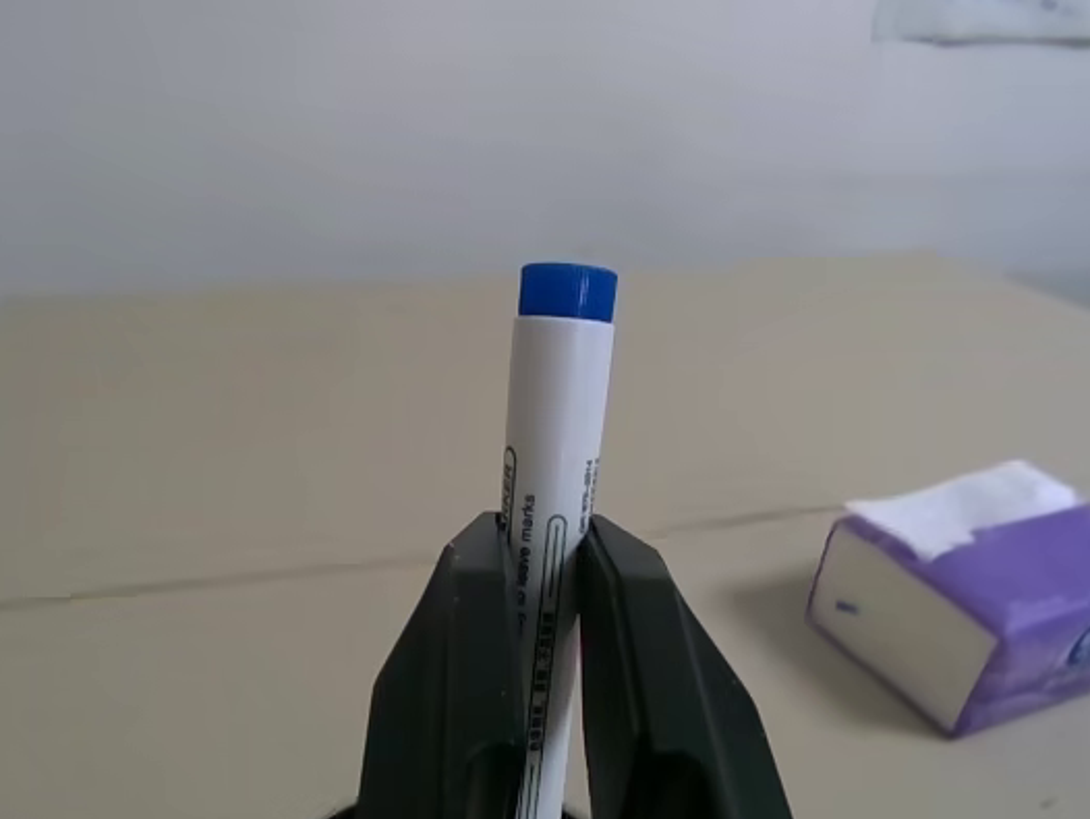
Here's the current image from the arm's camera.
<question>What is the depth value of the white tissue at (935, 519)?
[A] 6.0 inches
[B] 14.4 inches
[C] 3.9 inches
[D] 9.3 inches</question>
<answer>B</answer>
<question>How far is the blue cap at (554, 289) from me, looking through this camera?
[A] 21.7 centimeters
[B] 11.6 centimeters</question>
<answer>B</answer>
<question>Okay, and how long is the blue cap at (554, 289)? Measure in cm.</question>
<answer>1.4 centimeters</answer>
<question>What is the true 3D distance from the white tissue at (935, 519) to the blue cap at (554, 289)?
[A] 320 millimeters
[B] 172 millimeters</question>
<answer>A</answer>
